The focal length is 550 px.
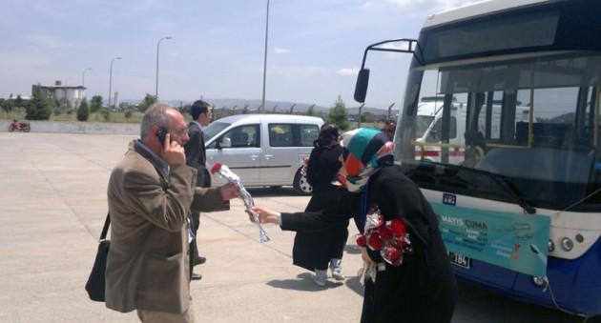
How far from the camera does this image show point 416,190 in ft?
9.14

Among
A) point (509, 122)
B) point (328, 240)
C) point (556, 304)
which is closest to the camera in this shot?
point (556, 304)

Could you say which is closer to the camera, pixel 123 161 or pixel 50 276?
pixel 123 161

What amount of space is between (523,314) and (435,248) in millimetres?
3303

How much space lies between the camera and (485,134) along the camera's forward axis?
17.2 feet

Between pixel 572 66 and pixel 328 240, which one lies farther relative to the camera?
pixel 328 240

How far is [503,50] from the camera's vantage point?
5070 millimetres

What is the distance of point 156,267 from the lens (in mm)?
2797

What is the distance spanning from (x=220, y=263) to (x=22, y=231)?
3.61m

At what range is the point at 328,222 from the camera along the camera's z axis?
4176 millimetres

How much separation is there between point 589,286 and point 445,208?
1.35 m

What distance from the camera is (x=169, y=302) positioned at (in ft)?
9.27

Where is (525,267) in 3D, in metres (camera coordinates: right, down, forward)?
(1.82, 0.86, 4.43)

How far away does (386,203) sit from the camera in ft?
8.98

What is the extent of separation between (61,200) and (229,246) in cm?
531

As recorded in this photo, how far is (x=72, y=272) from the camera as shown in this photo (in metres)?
6.30

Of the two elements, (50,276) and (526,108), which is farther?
(50,276)

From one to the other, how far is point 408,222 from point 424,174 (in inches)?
112

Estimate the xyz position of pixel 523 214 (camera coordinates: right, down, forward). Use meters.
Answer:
(1.80, 0.43, 4.44)

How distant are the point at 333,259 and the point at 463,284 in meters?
1.57

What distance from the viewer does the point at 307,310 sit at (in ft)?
17.5

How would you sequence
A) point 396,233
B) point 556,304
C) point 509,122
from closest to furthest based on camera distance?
point 396,233 → point 556,304 → point 509,122

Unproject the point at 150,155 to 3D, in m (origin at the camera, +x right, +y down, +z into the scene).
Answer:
(-0.78, -0.03, 2.85)
